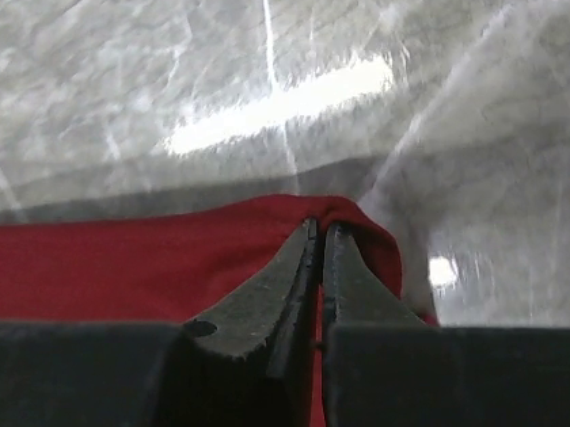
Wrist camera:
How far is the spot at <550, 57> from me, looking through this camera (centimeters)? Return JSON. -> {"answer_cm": 14.6}
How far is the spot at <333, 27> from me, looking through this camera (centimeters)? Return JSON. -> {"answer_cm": 16.9}
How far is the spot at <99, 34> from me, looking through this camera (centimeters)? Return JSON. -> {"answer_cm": 20.5}
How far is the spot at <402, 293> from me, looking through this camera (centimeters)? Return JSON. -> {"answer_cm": 18.9}
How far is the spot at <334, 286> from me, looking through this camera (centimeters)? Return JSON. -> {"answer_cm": 9.7}
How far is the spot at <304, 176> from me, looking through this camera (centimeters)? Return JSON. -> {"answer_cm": 19.0}
